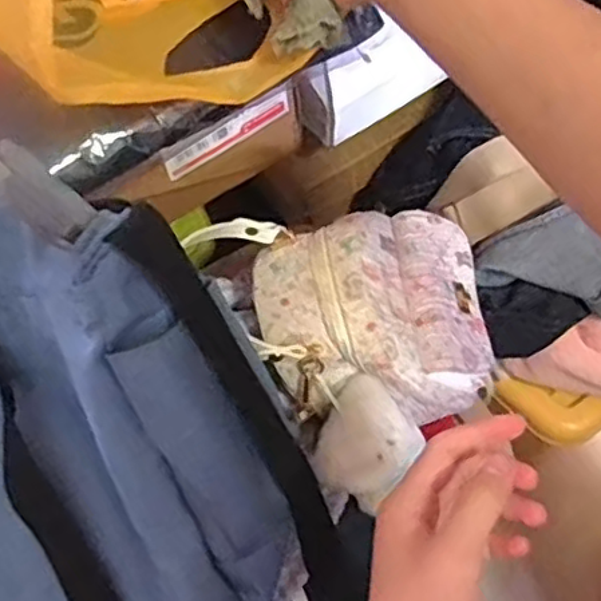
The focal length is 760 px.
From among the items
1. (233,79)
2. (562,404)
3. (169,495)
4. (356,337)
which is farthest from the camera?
(562,404)

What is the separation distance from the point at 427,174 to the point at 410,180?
2.4 cm

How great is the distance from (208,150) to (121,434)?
0.921 feet

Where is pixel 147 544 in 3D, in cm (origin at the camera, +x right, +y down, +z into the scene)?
(-8.1, 13.0, 41.1)

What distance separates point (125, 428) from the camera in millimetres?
376

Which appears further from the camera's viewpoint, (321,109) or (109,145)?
(321,109)

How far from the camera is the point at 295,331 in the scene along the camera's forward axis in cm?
51.2

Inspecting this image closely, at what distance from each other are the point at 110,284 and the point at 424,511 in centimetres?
17.9

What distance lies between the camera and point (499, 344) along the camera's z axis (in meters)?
0.650

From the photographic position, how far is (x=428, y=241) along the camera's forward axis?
0.573m

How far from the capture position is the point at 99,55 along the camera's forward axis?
0.455 meters

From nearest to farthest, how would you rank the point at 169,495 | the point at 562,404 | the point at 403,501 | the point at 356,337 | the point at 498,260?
the point at 403,501
the point at 169,495
the point at 356,337
the point at 498,260
the point at 562,404

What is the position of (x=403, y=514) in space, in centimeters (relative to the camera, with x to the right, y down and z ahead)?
(4.9, 10.0, 35.4)

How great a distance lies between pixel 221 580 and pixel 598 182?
290 millimetres

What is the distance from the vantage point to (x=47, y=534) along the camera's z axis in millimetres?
438

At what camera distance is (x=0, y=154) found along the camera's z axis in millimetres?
339

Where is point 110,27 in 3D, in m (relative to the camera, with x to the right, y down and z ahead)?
(-0.112, -0.162, 0.459)

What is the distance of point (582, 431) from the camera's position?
697mm

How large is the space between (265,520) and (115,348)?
0.137 metres

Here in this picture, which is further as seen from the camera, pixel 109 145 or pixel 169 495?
pixel 109 145

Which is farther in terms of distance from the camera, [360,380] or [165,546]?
[360,380]

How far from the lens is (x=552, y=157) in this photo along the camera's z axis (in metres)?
0.321

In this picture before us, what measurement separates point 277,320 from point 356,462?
114 mm
